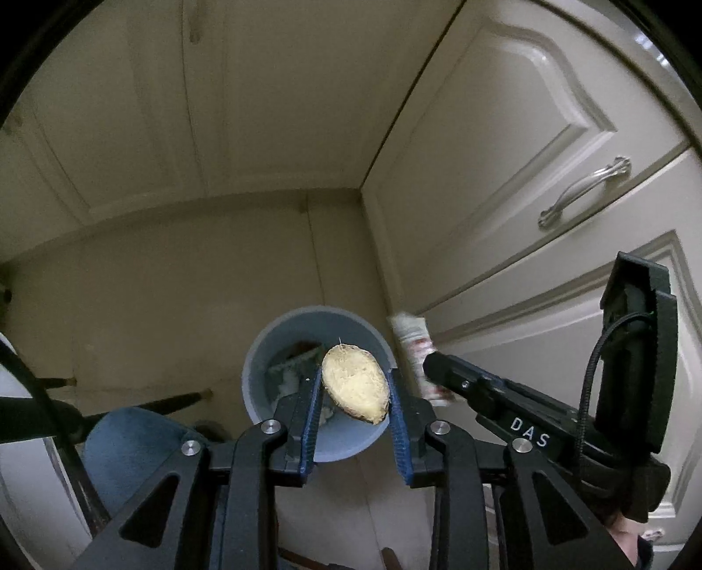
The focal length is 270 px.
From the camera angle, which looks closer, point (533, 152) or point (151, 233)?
point (533, 152)

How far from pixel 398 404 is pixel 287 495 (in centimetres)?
60.3

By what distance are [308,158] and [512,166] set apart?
425mm

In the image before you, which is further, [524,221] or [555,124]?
[524,221]

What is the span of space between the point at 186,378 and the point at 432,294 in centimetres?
56.2

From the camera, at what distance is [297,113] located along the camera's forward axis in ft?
1.391

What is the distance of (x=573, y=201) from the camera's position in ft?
0.751

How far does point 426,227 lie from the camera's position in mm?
534

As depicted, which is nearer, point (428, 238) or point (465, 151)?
point (465, 151)

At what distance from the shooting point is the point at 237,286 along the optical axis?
0.628 m

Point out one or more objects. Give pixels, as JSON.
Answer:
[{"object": "round blue-grey bin", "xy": [259, 351]}, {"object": "blue chair seat", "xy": [132, 443]}, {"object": "sachet", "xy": [413, 342]}, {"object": "metal handle", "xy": [580, 187]}]

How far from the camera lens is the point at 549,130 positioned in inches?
8.88

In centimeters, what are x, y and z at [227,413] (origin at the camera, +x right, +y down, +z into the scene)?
(-26.9, 22.6, 54.9)

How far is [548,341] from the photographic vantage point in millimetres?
309

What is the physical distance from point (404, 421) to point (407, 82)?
1.794 ft

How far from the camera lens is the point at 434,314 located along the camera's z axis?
55.8 cm

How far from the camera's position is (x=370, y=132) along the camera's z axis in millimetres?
508

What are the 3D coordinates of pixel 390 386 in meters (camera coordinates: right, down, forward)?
(0.016, 0.031, 0.111)
